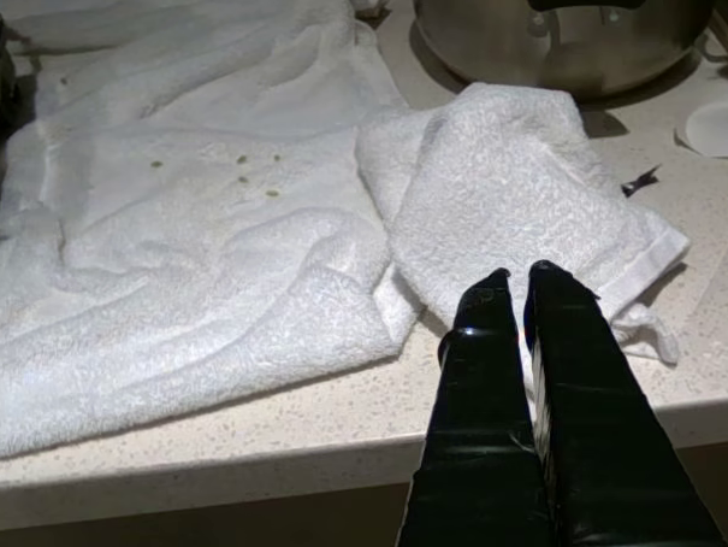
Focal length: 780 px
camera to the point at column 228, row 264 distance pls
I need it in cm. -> 49.8 centimetres
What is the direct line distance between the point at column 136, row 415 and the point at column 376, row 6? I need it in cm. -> 46.7 centimetres
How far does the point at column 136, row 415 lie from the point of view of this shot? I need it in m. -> 0.420 metres
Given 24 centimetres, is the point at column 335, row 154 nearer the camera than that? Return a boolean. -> False
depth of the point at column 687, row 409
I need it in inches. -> 15.2 inches
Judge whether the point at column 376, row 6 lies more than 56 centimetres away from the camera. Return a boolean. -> True
